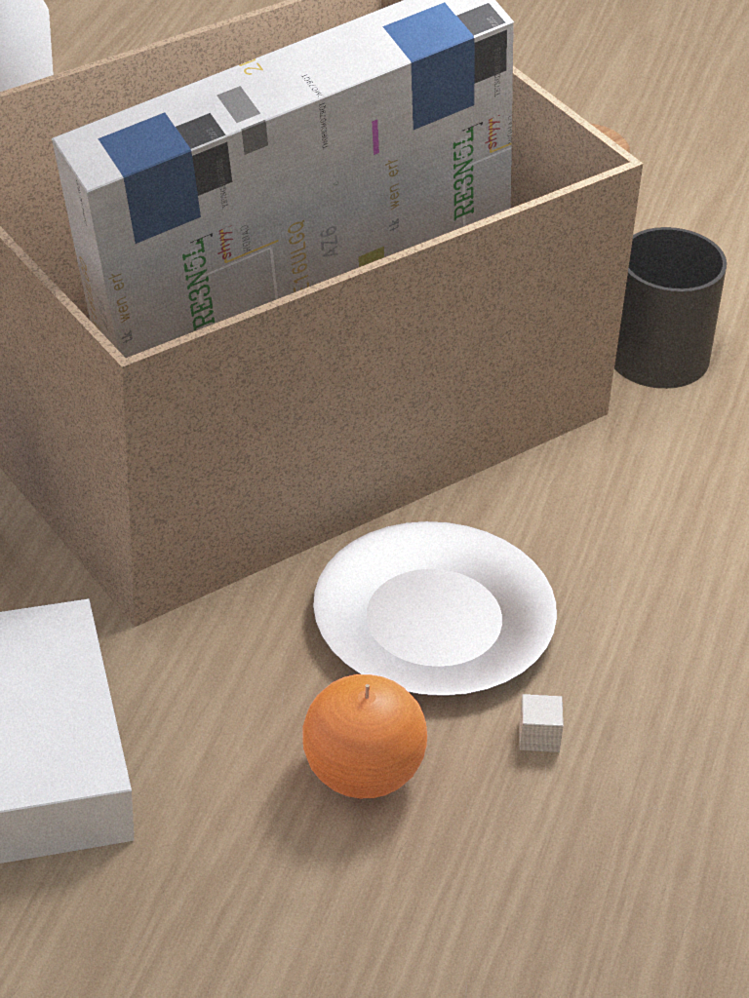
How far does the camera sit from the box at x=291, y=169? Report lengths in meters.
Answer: 1.40m
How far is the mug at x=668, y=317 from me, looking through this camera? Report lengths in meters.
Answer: 1.64m
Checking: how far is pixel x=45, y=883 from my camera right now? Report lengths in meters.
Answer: 1.32m
